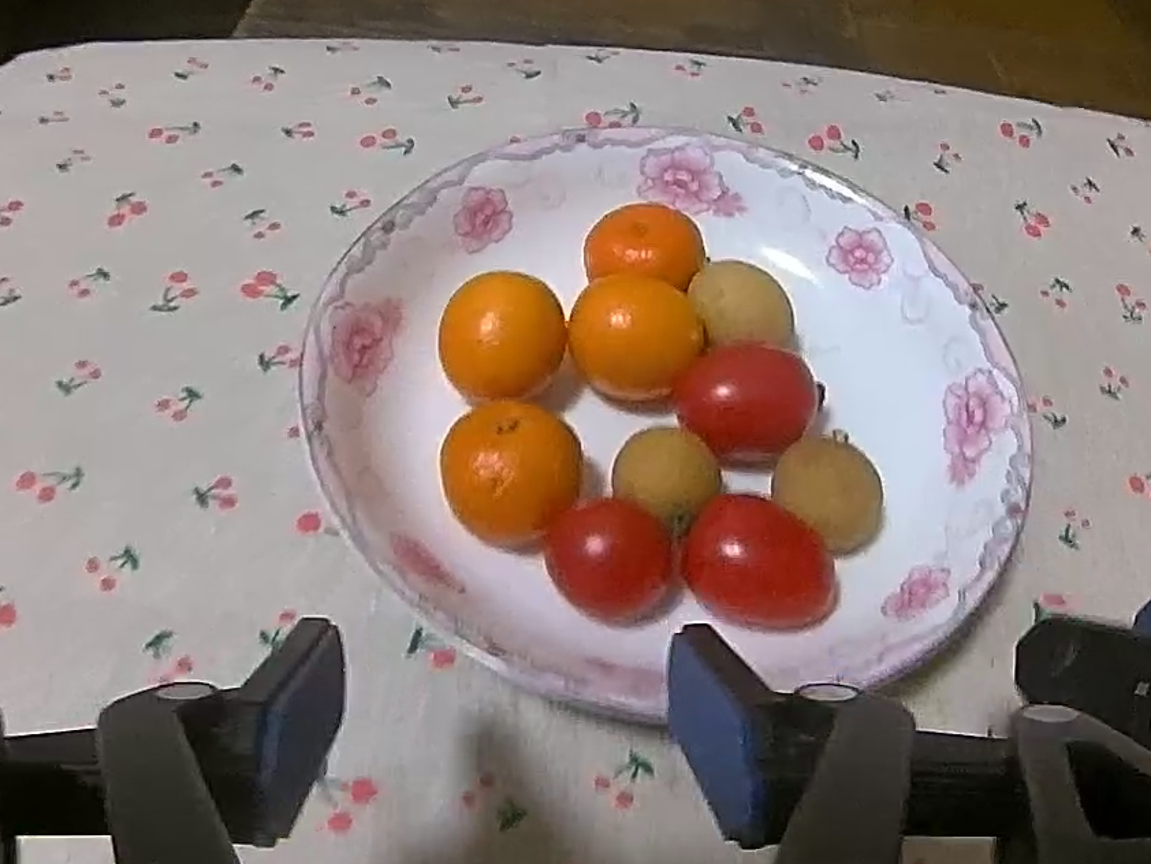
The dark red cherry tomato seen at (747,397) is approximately 3.2cm in width.
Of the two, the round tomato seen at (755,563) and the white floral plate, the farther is the white floral plate.
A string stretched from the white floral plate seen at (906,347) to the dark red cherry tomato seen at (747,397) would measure 6.6cm.
